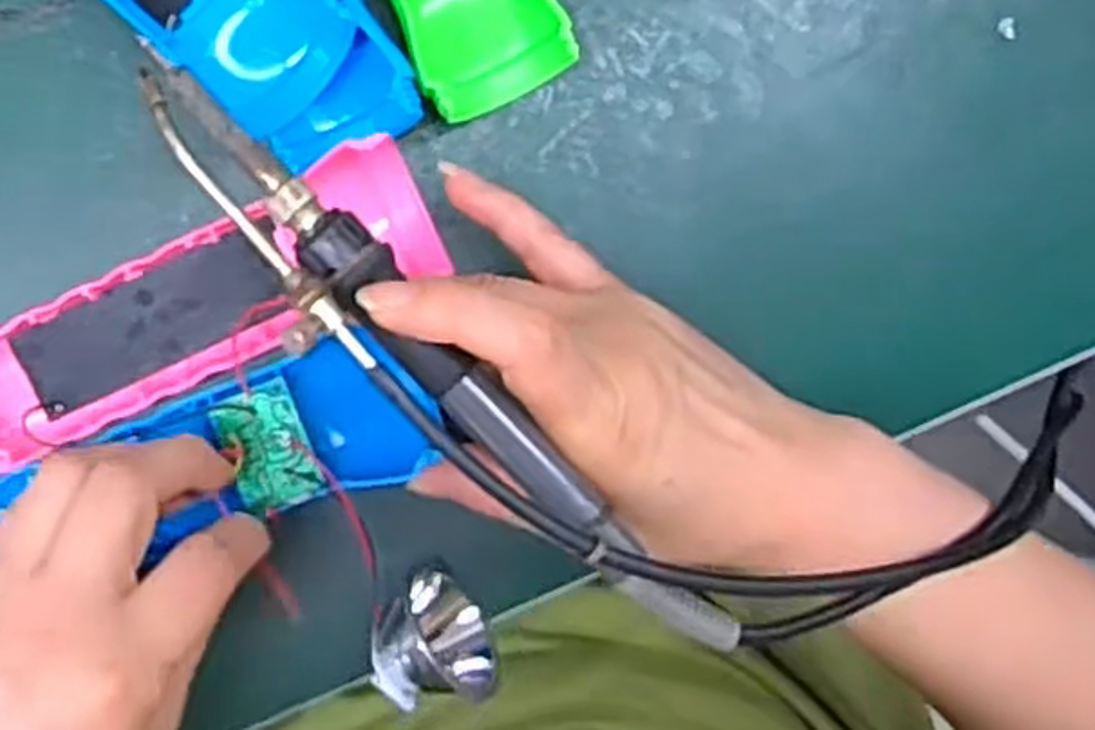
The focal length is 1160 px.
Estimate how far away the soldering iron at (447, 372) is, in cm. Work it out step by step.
Edge pixels: (150, 52), (701, 642)
True size parallel to the image plane ≈ 20.0 cm
Apparent size = √((701 − 150)² + (642 − 52)²) = 807 px
Depth = focal length × true size / apparent size = 1160 × 20.0 / 807 = 28.7 cm
